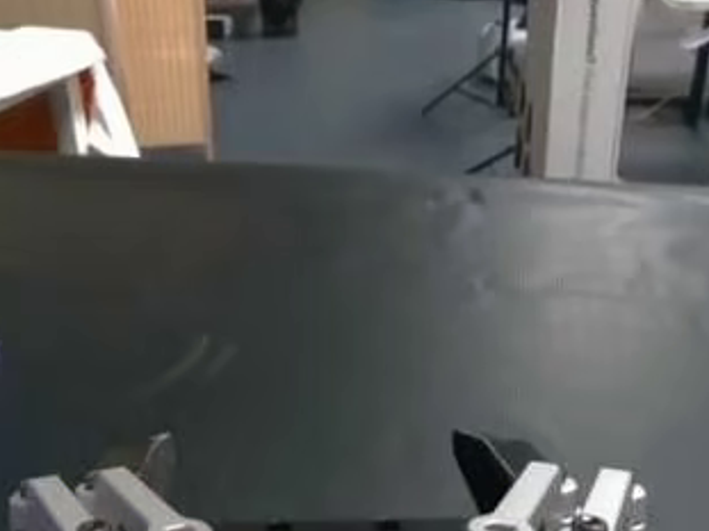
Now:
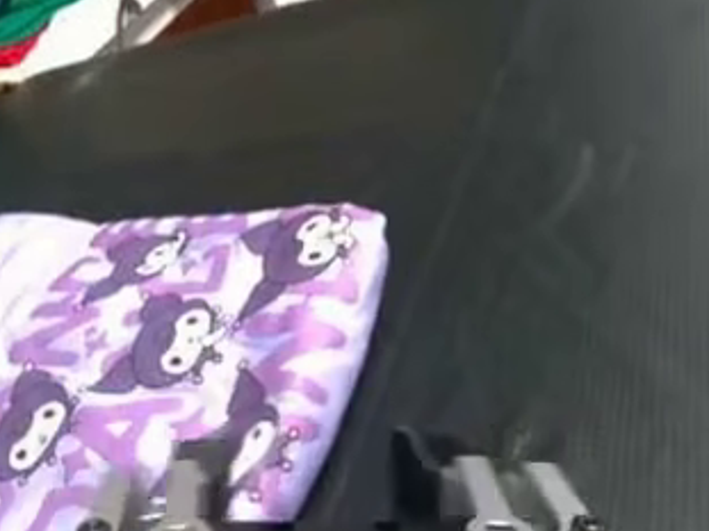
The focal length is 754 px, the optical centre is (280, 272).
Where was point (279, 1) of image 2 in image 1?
[80, 140]
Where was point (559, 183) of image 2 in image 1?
[179, 360]
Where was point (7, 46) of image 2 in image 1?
out of view
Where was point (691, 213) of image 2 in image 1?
[250, 403]
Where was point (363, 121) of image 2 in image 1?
[65, 274]
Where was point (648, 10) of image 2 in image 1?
[298, 244]
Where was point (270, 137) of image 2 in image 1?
out of view
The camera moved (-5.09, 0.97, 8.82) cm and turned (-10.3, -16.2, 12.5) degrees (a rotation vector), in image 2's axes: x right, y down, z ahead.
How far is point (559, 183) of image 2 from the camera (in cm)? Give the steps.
Same point in image 1: (179, 360)
Lens distortion: small
Corrected for the turn = (179, 360) rotated by (10.3, 16.2, -12.5) degrees = (399, 221)
Shift in x = 399 − 559 = -160 px
Pixels from centre = 399 − 280 = 119 px
Depth = (focal length × move right − pixels from centre × move ahead) / shift = (754 × (-5.09) − 119 × 8.82) / (-160) = (-3837.86 − 1049.58) / (-160) = -4887.44 / (-160) = 30.5 cm
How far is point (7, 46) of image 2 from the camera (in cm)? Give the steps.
Same point in image 1: out of view, so can't triangulate
Depth ≈ 79.9 cm
